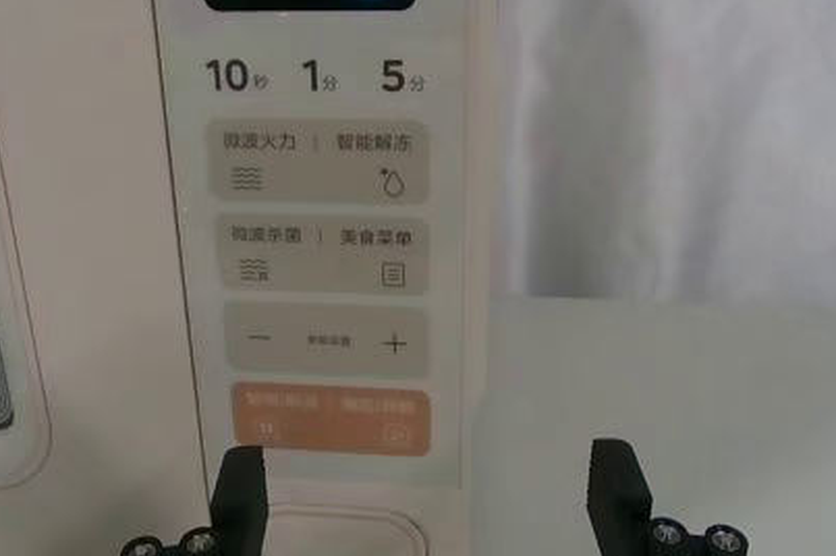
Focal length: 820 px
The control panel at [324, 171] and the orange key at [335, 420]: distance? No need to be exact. 8 cm.
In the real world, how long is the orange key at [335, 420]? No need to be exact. 6 cm.
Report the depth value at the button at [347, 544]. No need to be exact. 26 cm.
